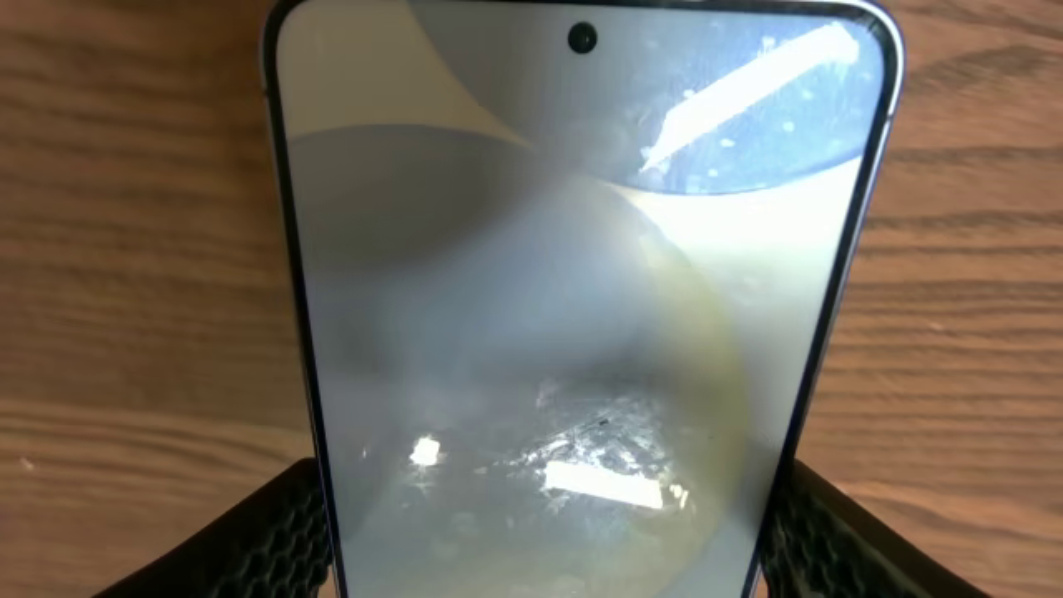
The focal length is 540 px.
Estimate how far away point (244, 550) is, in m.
0.07
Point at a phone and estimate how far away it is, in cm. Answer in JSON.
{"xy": [577, 168], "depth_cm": 6.8}
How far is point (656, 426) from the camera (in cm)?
8.1
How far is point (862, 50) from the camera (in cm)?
6.1
